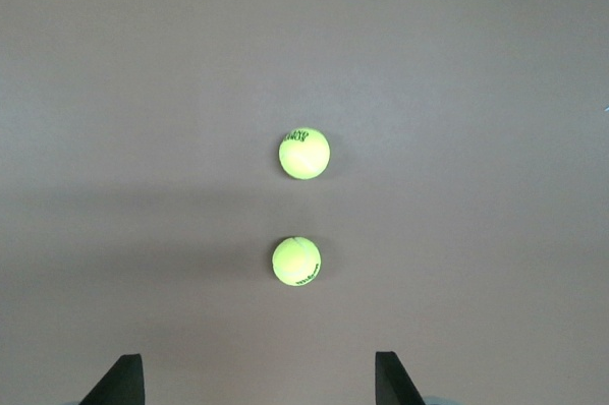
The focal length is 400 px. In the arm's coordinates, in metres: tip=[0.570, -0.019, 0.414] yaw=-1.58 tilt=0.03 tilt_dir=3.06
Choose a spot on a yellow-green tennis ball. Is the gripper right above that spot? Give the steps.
Yellow-green tennis ball: at (295, 259)
Going straight down, the gripper lands at: (275, 214)
Offset right in the image ≈ 0.026 m
Offset up in the image ≈ -0.054 m
Image right, in the arm's axes = (cos(yaw), sin(yaw)) = (cos(-1.58), sin(-1.58)) = (-0.009, -1.000)
Image up, in the arm's axes = (-sin(yaw), cos(yaw)) = (1.000, -0.009)
Move = offset right · image right + offset up · image up = 0.026 · (-0.009, -1.000) + (-0.054) · (1.000, -0.009) = (-0.054, -0.026) m
Goal = tip + move = (0.570, -0.019) + (-0.054, -0.026) = (0.516, -0.045) m
Length of the move = √((-0.054)² + (-0.026)²) = 0.060 m
Lined up (within 0.02 m)? 0.060 ≥ 0.02, so no
